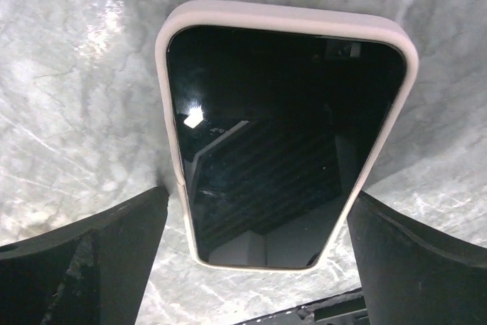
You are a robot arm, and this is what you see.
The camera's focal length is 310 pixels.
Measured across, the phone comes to 80 millimeters.
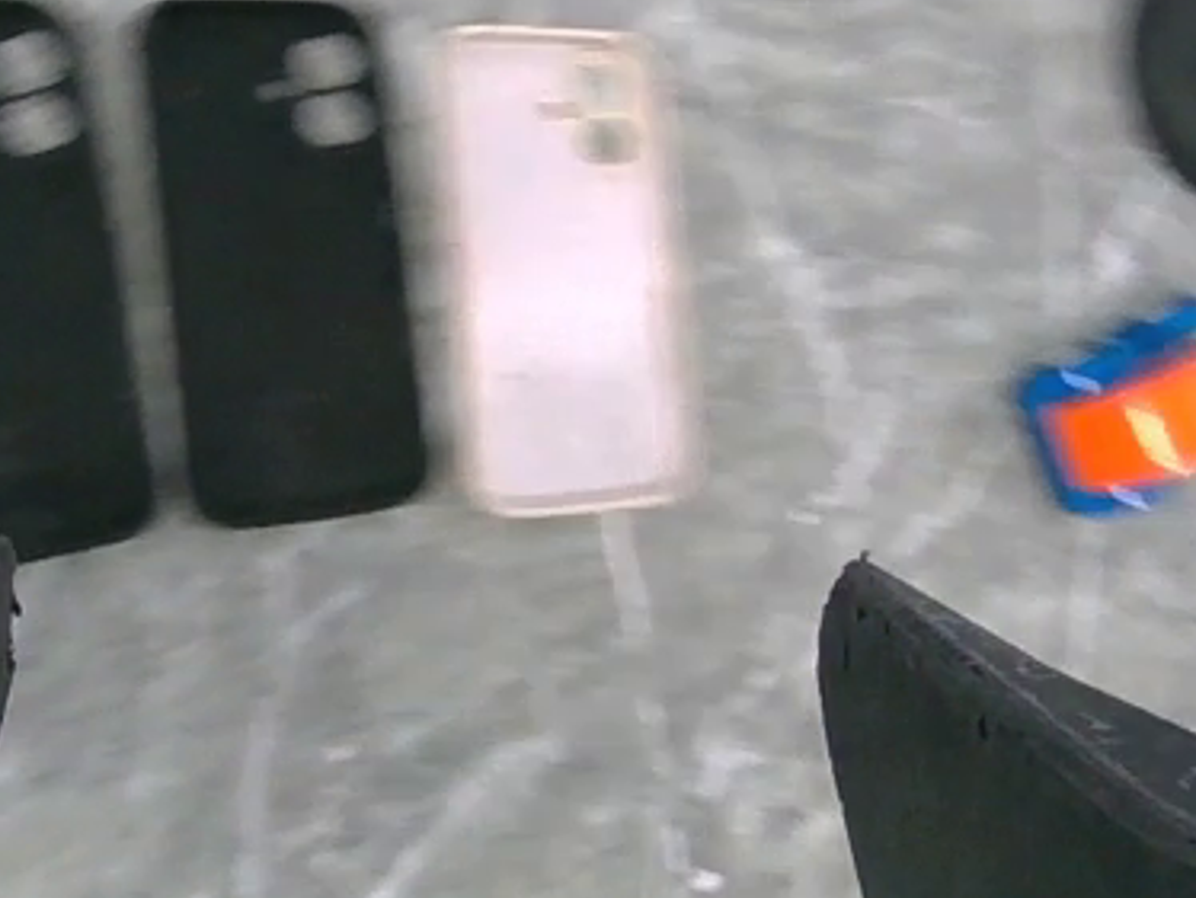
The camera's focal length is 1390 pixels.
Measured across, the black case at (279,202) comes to 69 millimeters.
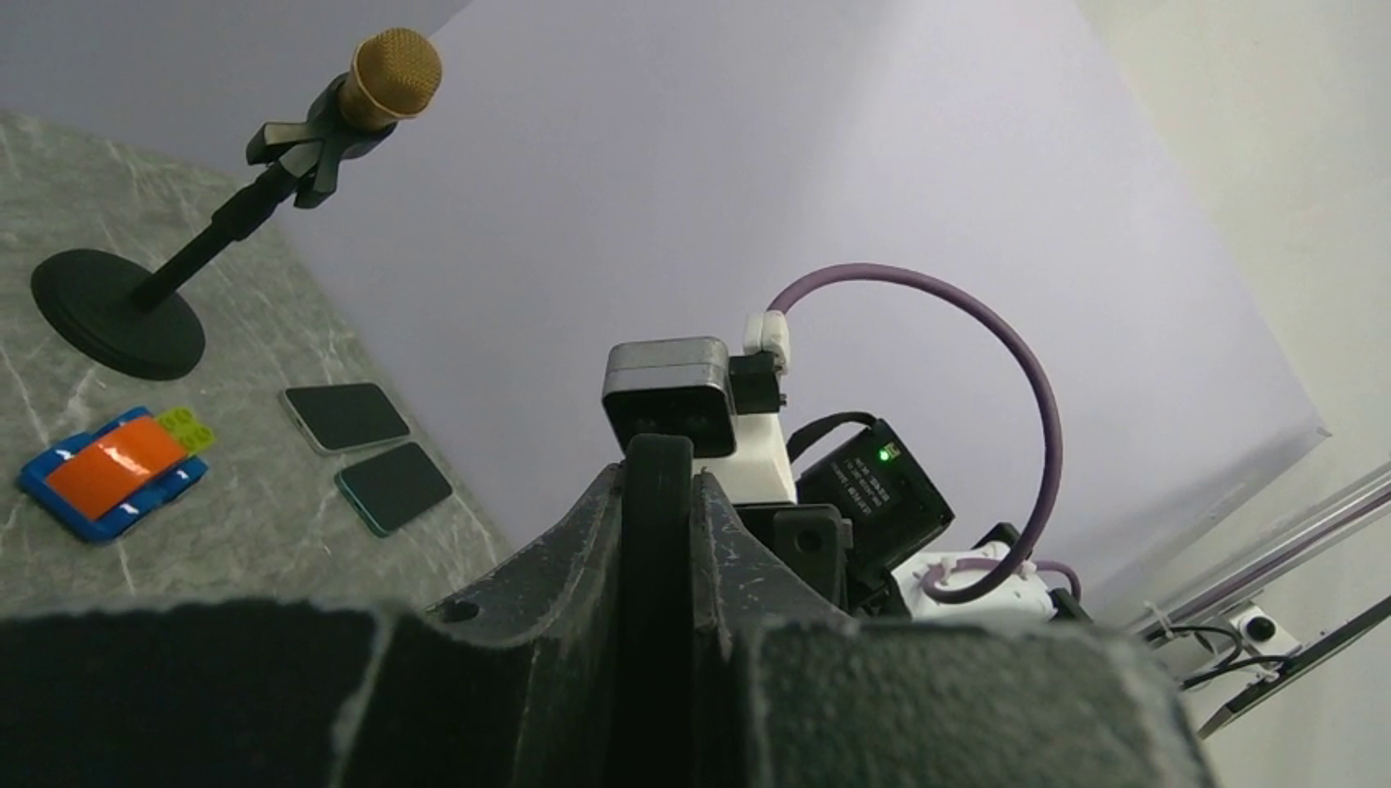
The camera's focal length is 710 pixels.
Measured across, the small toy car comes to 53 millimeters.
